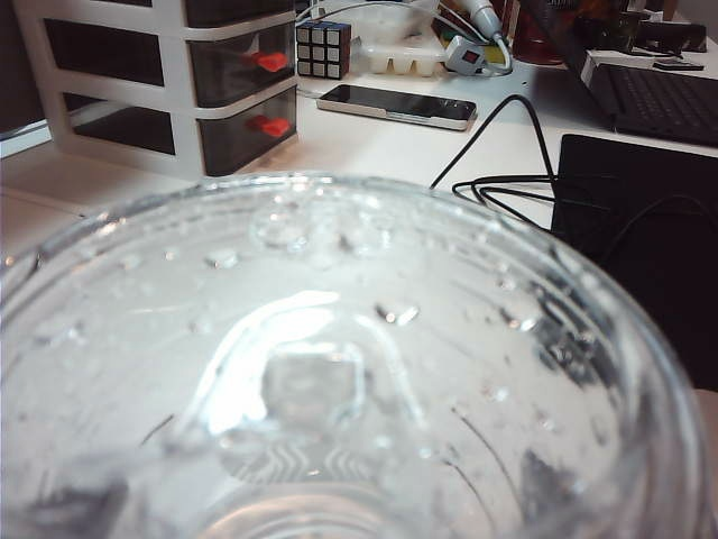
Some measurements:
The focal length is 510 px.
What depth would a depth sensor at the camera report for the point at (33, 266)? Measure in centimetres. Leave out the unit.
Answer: 27.7
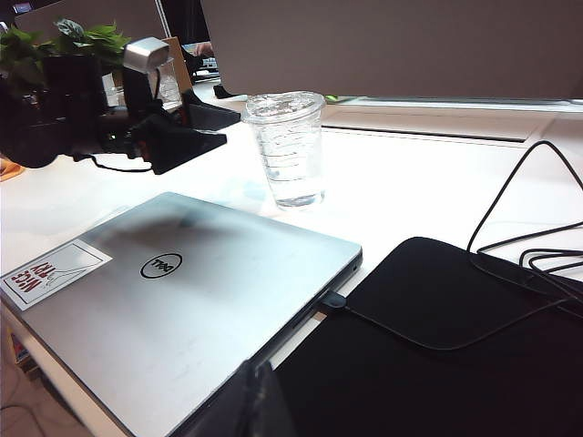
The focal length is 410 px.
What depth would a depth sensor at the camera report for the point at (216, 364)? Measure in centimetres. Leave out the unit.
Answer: 28.0
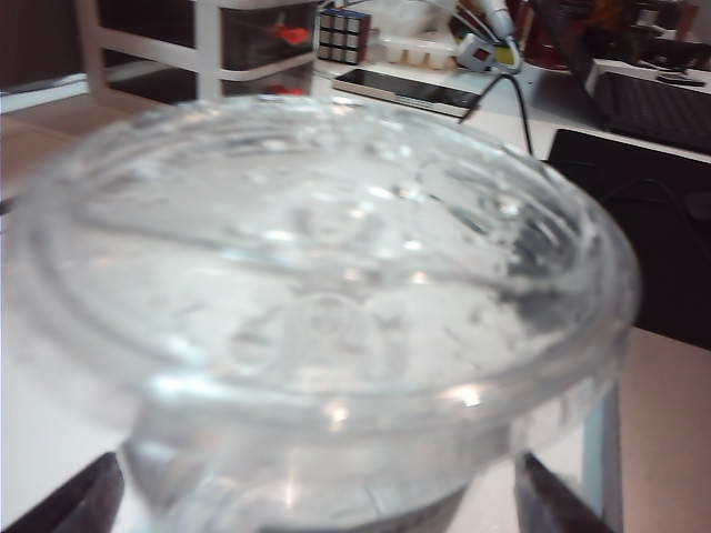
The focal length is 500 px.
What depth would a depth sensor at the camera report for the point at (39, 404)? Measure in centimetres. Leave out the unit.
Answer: 18.1
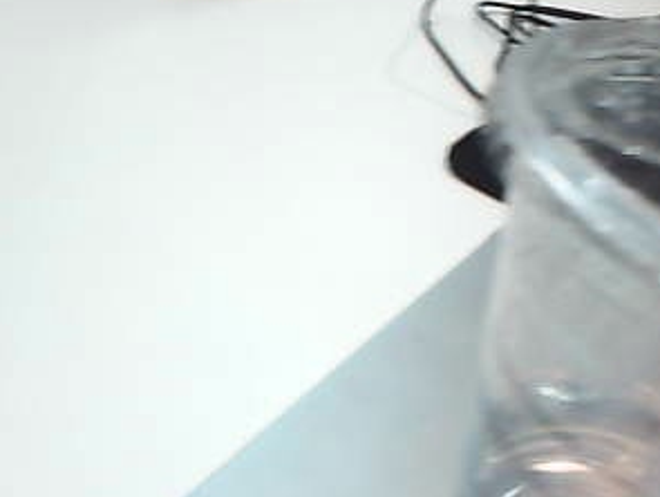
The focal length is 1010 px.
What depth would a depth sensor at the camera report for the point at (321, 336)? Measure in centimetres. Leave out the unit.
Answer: 32.3
